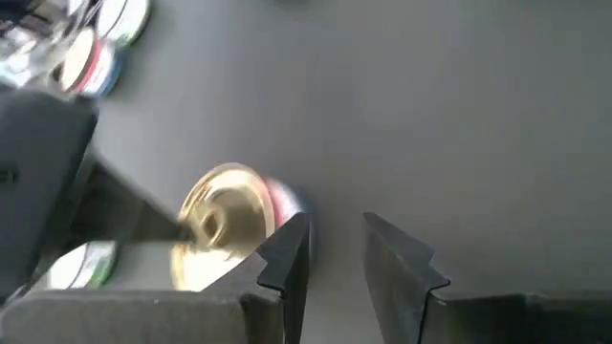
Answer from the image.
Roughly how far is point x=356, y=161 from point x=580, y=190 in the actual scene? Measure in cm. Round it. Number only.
10
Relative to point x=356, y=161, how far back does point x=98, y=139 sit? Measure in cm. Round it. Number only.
25
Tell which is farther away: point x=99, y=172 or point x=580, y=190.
point x=99, y=172
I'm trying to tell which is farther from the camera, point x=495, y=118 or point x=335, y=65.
point x=335, y=65
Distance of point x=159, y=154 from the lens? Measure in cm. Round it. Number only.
33
